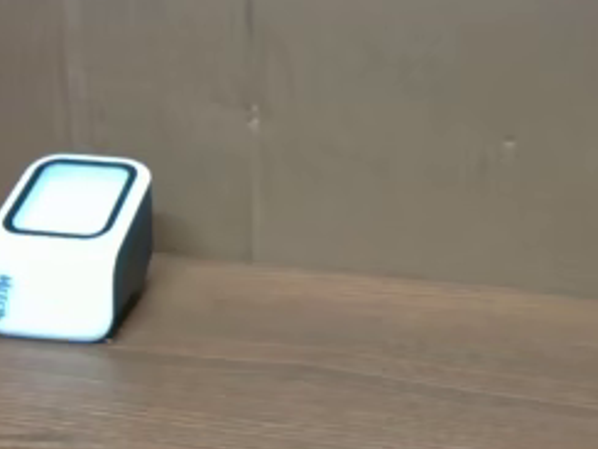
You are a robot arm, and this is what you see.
Input: Tell me how far it is between the surface at <287, 104> and the surface at <64, 305>.
Output: 22.1 cm.
Input: What is the depth value of the surface at <334, 141>?
Output: 61.2 cm.
Input: What distance is the surface at <356, 60> from the camera at?
Output: 58.9 cm.
Input: From where this photo was taken, how far away is the surface at <287, 104>?
Output: 61.2 cm.
Input: 70 cm — is the surface at <64, 305> closer than that to the camera? True or false?
Output: True.
Input: Between the surface at <334, 141> and the surface at <501, 168>, what's the distance?
Output: 12.7 cm.
Input: Work out how far the surface at <346, 23> is from the camera's viewpoint.
Output: 58.2 cm.
